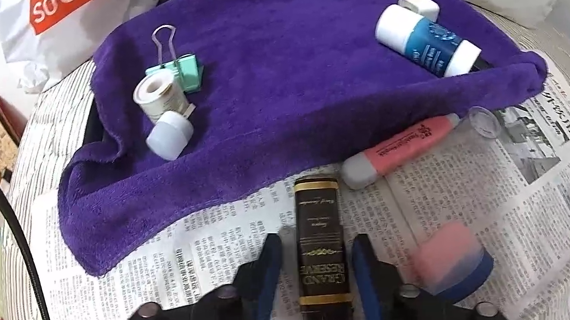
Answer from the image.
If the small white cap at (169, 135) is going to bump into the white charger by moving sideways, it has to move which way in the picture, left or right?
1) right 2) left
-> 1
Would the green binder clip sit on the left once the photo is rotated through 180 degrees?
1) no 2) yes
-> 1
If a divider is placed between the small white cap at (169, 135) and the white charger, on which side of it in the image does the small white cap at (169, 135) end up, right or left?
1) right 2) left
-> 2
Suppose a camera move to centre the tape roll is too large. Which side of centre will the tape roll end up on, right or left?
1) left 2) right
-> 2
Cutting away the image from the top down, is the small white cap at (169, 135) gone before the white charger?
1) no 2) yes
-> 1
